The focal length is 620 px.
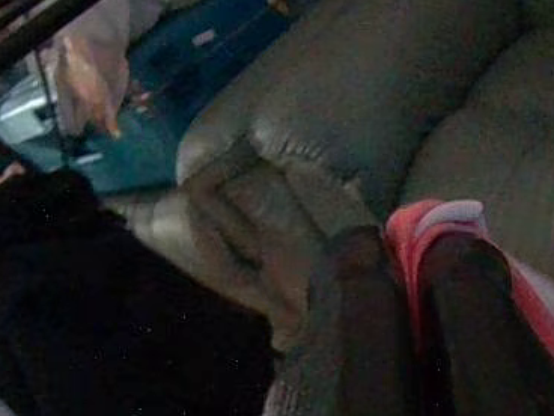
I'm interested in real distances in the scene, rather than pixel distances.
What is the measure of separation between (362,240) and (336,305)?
0.059 feet

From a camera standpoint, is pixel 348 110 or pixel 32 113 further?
pixel 32 113

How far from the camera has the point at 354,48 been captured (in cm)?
84.9

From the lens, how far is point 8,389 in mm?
413

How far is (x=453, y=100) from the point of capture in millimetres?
839

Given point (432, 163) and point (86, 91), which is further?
point (86, 91)

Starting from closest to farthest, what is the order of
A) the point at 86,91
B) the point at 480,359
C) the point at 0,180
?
the point at 480,359
the point at 0,180
the point at 86,91

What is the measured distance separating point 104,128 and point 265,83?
32.5cm

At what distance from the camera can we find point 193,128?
0.99 meters

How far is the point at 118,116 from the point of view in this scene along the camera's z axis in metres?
1.06

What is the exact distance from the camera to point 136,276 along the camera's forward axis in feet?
1.69

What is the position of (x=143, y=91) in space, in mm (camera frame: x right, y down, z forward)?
(-212, -188, 1014)

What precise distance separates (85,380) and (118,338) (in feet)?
0.14

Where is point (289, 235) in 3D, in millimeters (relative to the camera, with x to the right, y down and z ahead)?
(22, 46, 991)

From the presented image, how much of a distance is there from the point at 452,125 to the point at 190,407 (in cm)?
53.1

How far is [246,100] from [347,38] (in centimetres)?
17.9

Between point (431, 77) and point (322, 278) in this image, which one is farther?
point (431, 77)

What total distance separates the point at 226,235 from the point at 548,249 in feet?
1.89

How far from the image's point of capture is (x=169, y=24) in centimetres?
105.7

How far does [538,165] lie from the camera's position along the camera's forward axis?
0.66m

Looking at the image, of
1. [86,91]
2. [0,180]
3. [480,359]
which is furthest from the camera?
[86,91]

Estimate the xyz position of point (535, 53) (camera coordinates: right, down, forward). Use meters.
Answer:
(0.387, -0.234, 0.869)

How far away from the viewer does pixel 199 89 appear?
1.08 meters
